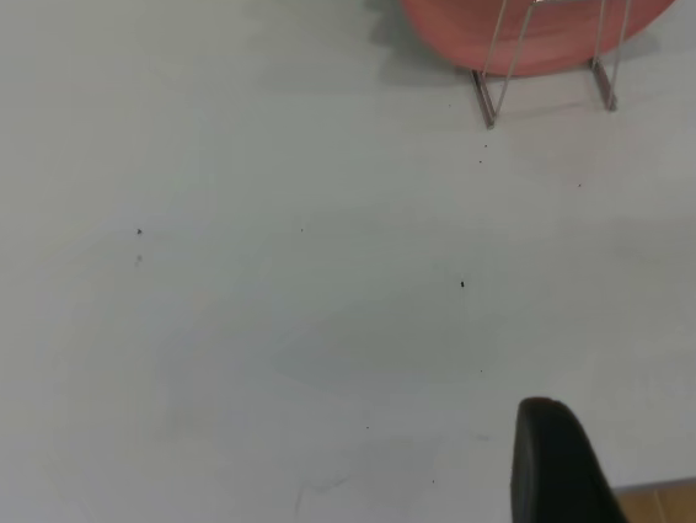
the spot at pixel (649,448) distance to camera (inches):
16
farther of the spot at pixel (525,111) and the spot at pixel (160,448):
spot at pixel (525,111)
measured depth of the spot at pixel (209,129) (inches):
22
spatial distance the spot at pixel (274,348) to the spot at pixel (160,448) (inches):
3
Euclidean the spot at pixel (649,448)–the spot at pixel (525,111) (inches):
10
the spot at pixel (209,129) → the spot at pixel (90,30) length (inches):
6
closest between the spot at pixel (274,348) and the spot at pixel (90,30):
spot at pixel (274,348)
